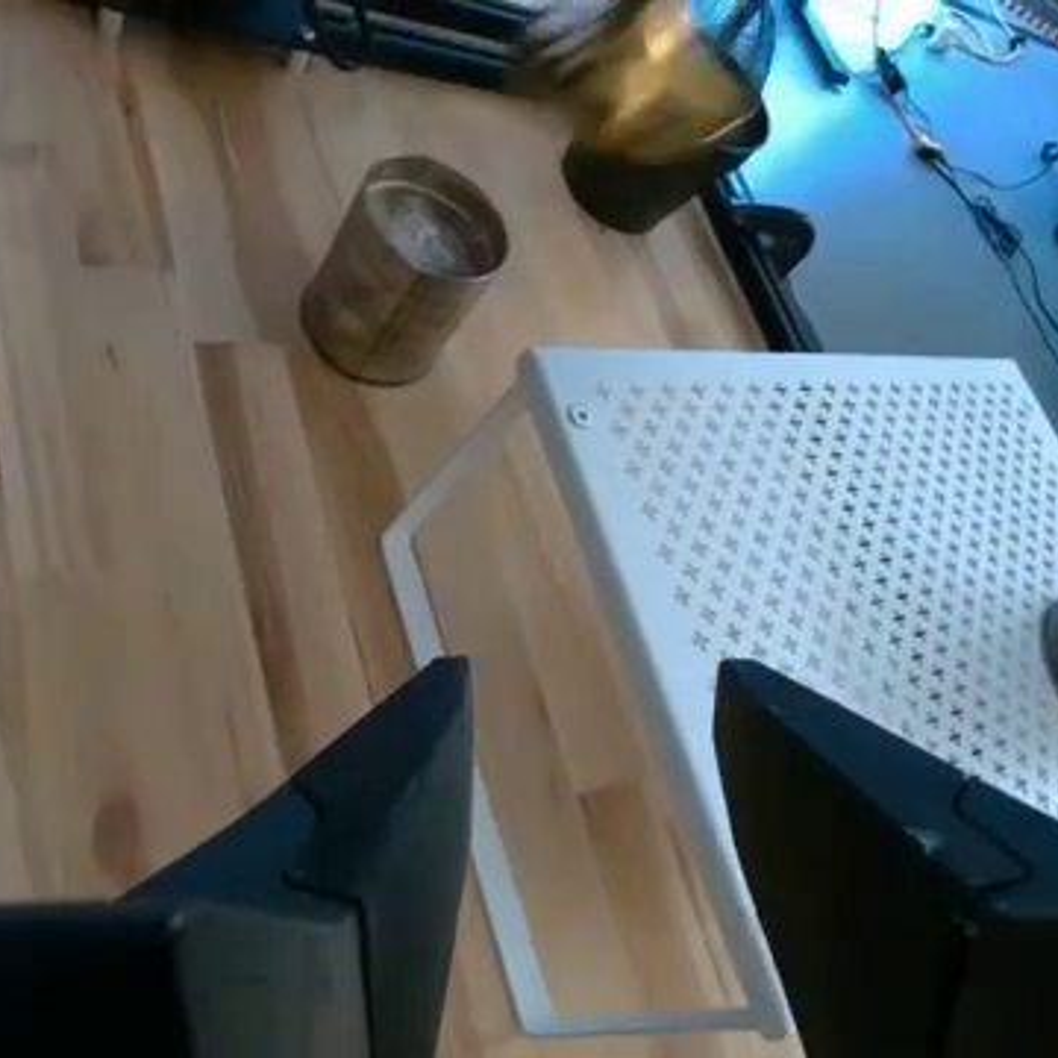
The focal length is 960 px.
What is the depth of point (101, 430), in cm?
41.1
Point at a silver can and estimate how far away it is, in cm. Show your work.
Location: (421, 245)
Endpoints: (352, 373), (458, 173)
Size in the image = √((458 − 352)² + (373 − 173)²) = 226 px
Actual size ≈ 11.2 cm
Distance = focal length × actual size ÷ size in the image = 960 × 11.2 ÷ 226 = 47.6 cm
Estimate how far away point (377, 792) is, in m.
0.072
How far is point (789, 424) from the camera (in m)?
0.387
